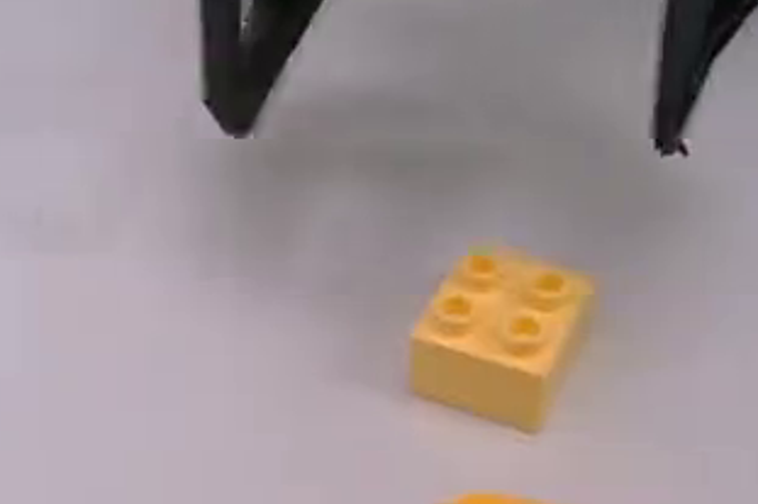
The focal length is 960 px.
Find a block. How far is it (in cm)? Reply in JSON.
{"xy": [500, 329], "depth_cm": 21.4}
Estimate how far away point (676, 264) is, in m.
0.262
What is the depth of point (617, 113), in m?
0.316
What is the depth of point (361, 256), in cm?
26.3
